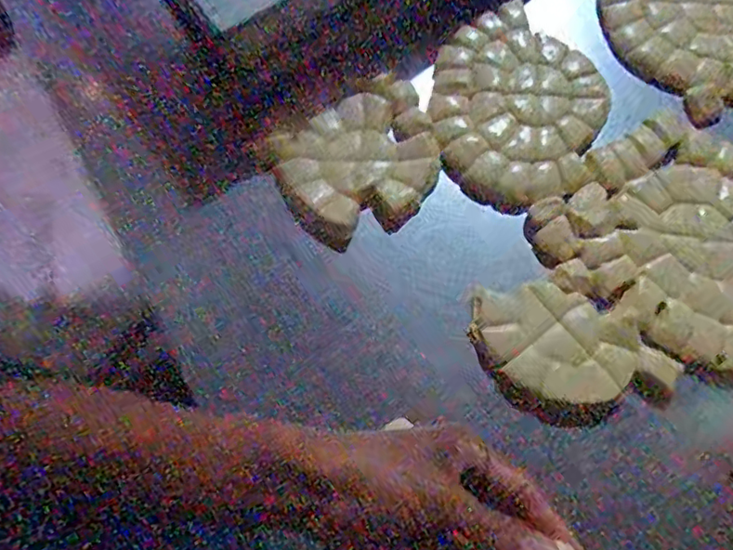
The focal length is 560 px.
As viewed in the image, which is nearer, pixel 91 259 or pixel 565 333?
pixel 91 259

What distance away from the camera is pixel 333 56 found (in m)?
0.581

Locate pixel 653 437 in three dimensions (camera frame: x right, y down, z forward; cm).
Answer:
(25.3, 14.2, 48.5)

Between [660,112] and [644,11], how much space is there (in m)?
0.139

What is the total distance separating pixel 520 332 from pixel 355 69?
0.324 meters

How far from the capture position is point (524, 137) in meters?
0.594

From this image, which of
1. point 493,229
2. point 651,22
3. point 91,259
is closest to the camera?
point 91,259

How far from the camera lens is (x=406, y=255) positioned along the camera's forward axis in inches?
22.19

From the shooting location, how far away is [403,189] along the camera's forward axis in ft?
1.920

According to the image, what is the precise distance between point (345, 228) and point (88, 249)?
0.789 ft

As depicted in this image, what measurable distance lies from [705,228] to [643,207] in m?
0.065

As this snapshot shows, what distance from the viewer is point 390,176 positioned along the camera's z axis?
589 mm

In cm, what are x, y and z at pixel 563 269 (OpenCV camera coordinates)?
(19.4, -0.5, 54.6)

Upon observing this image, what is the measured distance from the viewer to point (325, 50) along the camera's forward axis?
0.575 metres

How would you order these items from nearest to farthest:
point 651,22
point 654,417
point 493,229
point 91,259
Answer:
point 91,259
point 654,417
point 493,229
point 651,22

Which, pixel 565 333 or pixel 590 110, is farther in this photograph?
pixel 590 110

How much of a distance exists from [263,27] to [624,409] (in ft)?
1.568

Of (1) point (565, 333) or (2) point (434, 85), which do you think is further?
(2) point (434, 85)

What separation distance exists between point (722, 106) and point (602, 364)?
320mm

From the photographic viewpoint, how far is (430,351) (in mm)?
525

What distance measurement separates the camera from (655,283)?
0.534m

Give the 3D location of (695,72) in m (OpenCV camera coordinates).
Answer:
(0.363, -0.223, 0.607)

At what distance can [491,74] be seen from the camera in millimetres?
624
